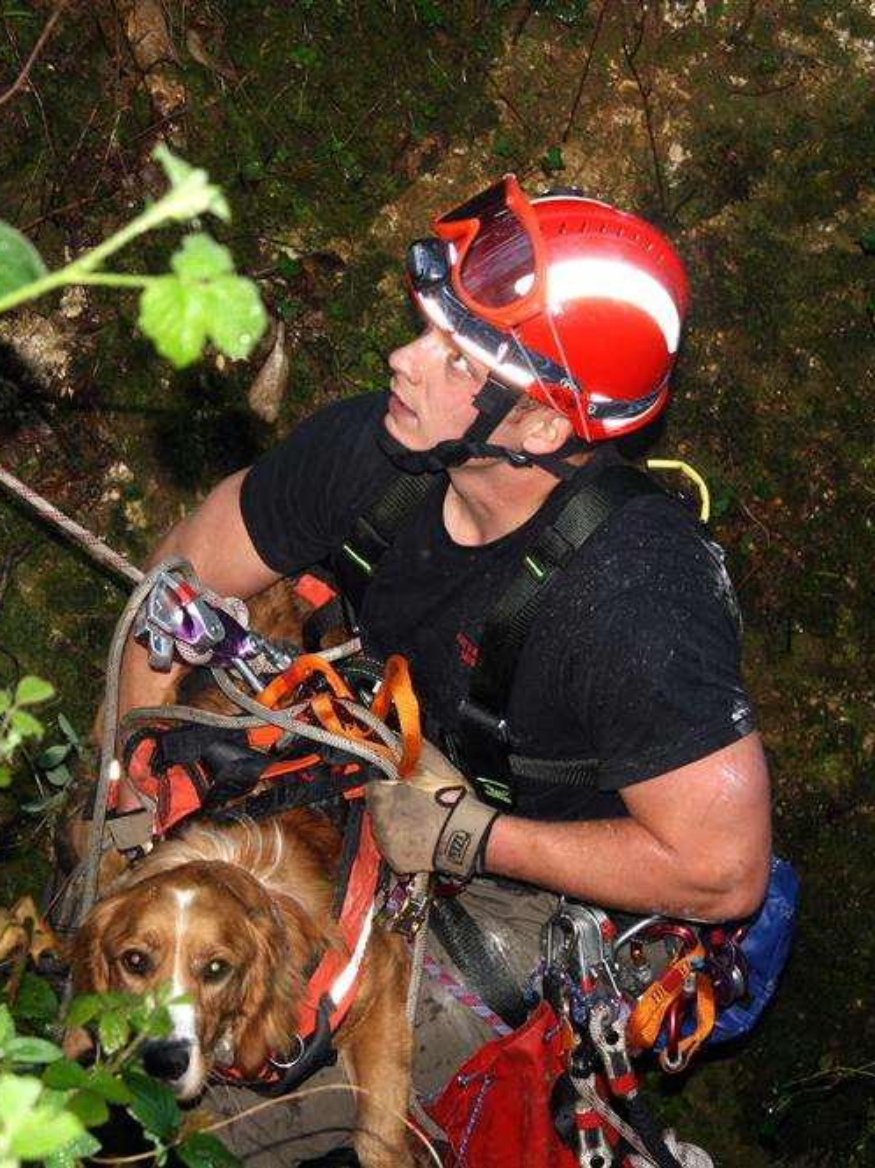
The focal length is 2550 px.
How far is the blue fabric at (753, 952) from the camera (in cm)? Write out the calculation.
Edge pixels: (780, 857), (717, 1047)
Actual span ≈ 19.0 cm
Apparent span = √((780 - 717)² + (1047 - 857)²) = 200 px
Depth = focal length × actual span / apparent span = 2550 × 19.0 / 200 = 242.2 cm
